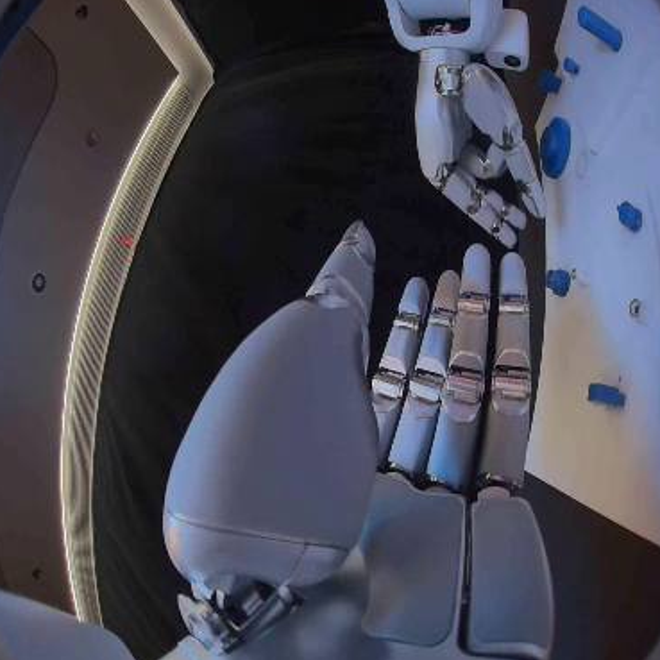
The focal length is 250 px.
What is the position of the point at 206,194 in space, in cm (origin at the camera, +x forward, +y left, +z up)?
(85.1, 49.9, 43.6)

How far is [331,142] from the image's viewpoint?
2.295 ft

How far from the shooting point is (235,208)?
30.42 inches

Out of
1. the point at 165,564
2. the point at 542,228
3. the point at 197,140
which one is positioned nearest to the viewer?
the point at 542,228

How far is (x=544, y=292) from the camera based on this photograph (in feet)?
0.69

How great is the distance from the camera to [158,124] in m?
0.93

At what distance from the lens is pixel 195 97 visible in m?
1.08

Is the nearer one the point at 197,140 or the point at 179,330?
the point at 179,330

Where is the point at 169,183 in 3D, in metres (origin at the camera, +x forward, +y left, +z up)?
(0.994, 0.820, 0.592)

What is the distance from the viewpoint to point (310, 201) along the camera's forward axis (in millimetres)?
673

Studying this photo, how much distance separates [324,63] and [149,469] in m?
1.48

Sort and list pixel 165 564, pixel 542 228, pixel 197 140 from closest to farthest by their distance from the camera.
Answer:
1. pixel 542 228
2. pixel 165 564
3. pixel 197 140

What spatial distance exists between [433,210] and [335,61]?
78.0 centimetres

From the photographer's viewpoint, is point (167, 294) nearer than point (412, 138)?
No

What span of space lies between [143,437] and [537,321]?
1087 millimetres

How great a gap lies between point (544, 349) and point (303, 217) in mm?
626

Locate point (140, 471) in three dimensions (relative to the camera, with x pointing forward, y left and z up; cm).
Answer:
(68.3, 70.4, -41.8)

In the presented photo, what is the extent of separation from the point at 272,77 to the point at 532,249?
1259mm

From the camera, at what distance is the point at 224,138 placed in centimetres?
91.1

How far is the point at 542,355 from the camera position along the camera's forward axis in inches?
7.93

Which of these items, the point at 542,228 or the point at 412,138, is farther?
the point at 412,138

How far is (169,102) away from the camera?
94.5 centimetres

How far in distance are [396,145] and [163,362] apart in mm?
944
